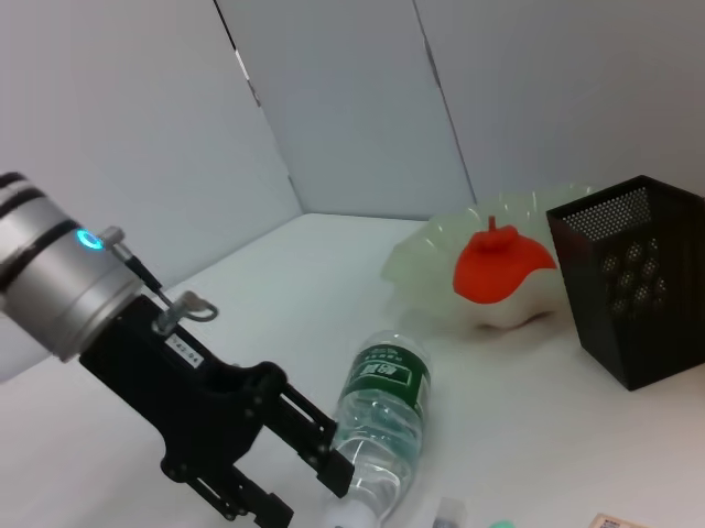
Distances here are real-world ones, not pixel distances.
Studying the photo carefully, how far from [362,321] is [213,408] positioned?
1.114ft

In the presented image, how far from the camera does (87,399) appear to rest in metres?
0.735

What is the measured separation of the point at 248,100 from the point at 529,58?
0.526 meters

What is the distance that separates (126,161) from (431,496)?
71.6 centimetres

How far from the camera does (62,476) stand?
0.601m

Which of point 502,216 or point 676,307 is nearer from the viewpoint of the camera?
point 676,307

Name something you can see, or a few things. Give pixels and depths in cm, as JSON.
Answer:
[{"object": "bottle", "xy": [380, 422], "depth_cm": 41.2}]

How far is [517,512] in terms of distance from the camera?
38.0 centimetres

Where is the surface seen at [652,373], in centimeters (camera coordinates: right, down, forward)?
(18.8, 7.0, 43.2)

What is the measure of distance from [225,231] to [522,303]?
62.6 centimetres

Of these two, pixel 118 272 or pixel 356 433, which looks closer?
pixel 118 272

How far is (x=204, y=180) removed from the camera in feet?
3.341

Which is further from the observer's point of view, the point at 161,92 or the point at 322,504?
the point at 161,92

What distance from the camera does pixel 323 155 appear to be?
98.7 cm

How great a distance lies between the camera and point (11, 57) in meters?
0.852

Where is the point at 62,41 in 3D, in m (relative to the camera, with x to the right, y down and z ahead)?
(-0.389, -0.294, 0.881)

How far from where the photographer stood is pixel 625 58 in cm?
56.3

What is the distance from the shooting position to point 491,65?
2.204 ft
